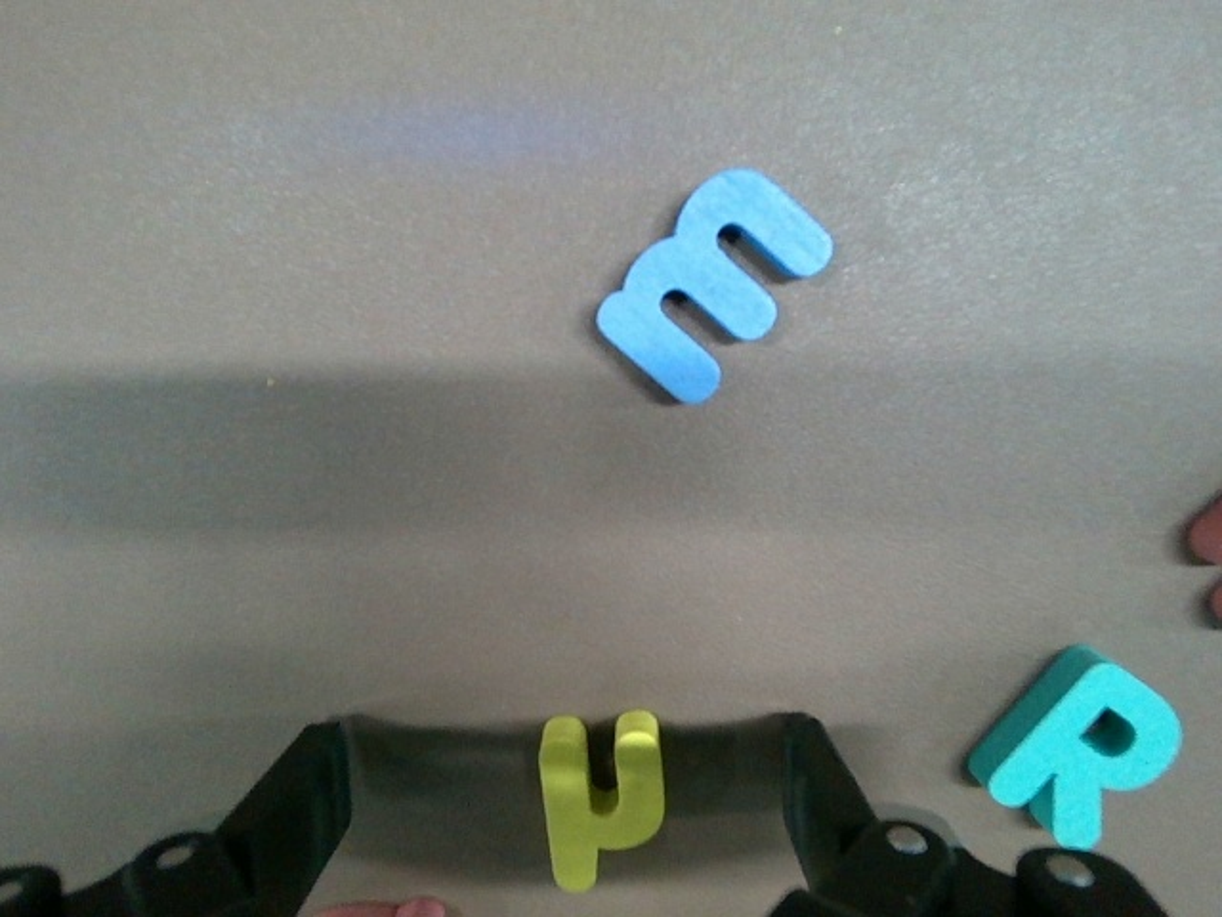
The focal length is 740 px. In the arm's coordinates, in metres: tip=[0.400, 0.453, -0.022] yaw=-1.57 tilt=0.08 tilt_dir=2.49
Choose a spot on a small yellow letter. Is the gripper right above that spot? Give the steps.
Small yellow letter: pixel (569, 810)
Where the gripper would land: (566, 730)
Gap right in the picture ≈ 0.003 m
Gap up in the picture ≈ -0.003 m
Picture right, in the arm's axes = (cos(yaw), sin(yaw)) = (cos(-1.57), sin(-1.57)) = (0.001, -1.000)
Picture up, in the arm's axes = (-sin(yaw), cos(yaw)) = (1.000, 0.001)
Move = gap right × picture right + gap up × picture up = 0.003 × (0.001, -1.000) + (-0.003) × (1.000, 0.001) = (-0.003, -0.003) m
Target = tip + move = (0.400, 0.453) + (-0.003, -0.003) = (0.397, 0.450) m
Length of the move = √((-0.003)² + (-0.003)²) = 0.004 m
Lined up (within 0.02 m)? 0.004 < 0.02, so yes
